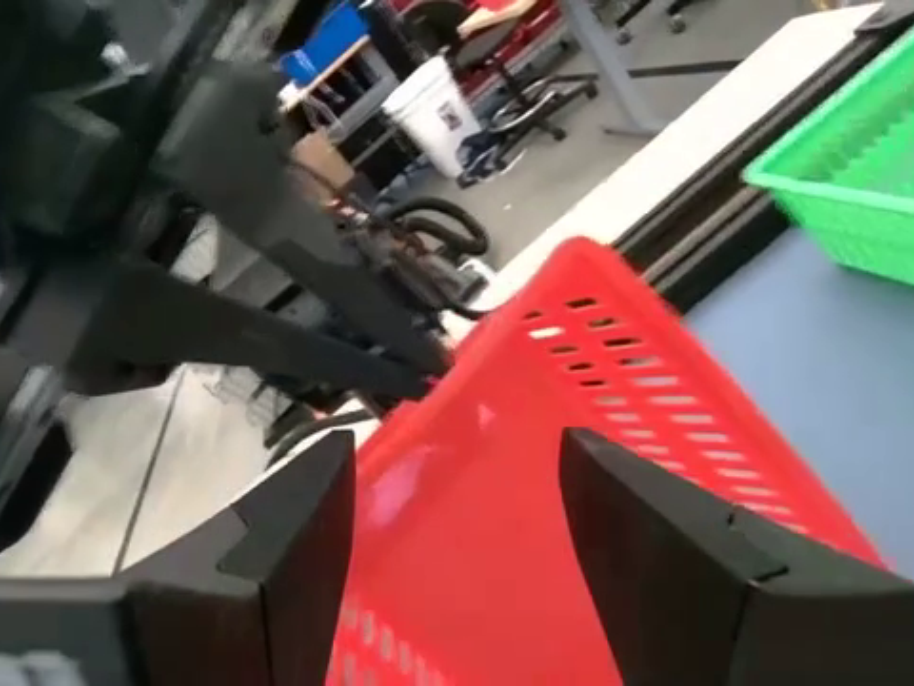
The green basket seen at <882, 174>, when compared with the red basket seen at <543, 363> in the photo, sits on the right.
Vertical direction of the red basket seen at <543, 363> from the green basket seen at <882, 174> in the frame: down
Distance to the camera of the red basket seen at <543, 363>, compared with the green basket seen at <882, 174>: closer.
